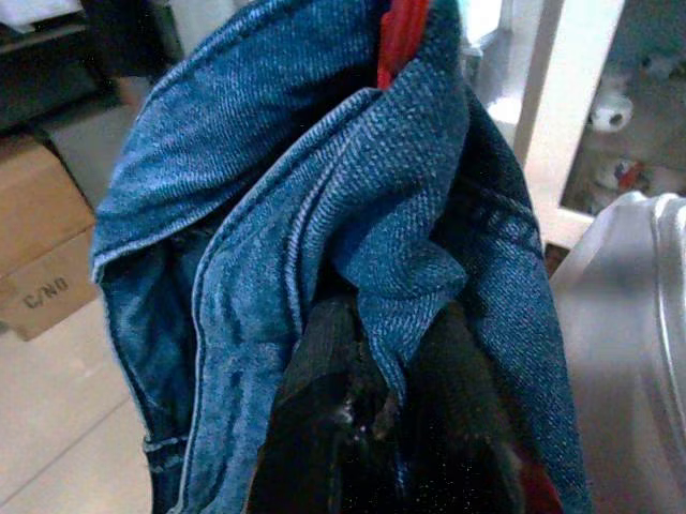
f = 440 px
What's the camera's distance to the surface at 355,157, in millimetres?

67 millimetres

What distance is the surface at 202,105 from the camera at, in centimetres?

9.2 centimetres

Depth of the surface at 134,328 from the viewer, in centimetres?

13.5 centimetres

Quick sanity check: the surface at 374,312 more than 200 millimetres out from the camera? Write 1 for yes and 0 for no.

0

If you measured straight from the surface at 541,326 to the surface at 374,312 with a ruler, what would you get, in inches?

1.5 inches

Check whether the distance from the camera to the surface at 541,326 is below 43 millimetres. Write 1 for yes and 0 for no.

0

